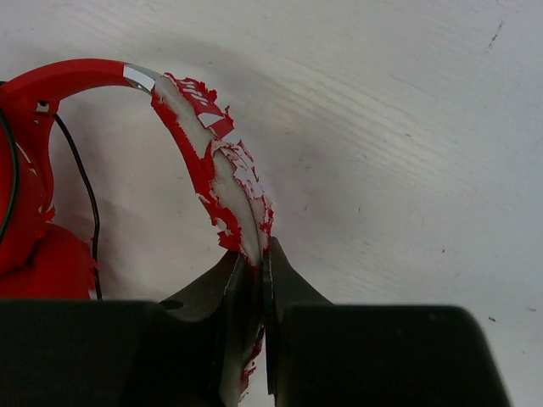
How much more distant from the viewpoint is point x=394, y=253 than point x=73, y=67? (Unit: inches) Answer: 2.6 in, approximately.
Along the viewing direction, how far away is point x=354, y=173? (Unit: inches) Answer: Estimated at 7.4 in.
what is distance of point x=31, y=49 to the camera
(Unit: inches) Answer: Estimated at 7.7 in.
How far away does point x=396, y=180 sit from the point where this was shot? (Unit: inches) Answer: About 7.3 in.
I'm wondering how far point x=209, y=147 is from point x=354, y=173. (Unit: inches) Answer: 3.9 in or so.
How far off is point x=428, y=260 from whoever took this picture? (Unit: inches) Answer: Its depth is about 7.6 in.
